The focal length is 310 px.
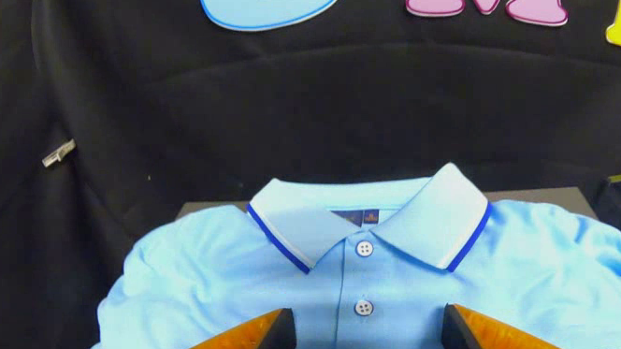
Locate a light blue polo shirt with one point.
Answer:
(547, 267)

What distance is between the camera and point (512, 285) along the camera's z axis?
0.420ft

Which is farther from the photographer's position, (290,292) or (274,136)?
(274,136)

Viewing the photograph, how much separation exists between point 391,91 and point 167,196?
27.21 inches

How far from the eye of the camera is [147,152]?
29.41 inches

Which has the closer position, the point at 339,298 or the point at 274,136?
the point at 339,298

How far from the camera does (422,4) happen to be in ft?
1.573

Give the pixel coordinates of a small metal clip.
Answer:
(57, 152)

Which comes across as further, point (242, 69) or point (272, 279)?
point (242, 69)

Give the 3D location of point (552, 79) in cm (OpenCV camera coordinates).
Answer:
(54.1, -27.3, 51.5)

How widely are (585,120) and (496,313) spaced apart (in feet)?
2.620

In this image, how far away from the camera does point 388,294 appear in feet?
0.475

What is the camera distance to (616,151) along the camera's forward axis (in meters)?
0.576

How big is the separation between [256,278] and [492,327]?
0.444ft

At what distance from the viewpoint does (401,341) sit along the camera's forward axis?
122 millimetres

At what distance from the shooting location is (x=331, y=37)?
54.4cm

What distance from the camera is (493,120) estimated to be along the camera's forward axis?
614 mm

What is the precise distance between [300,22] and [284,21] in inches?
1.21

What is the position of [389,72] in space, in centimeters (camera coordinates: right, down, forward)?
(15.3, -24.2, 58.2)
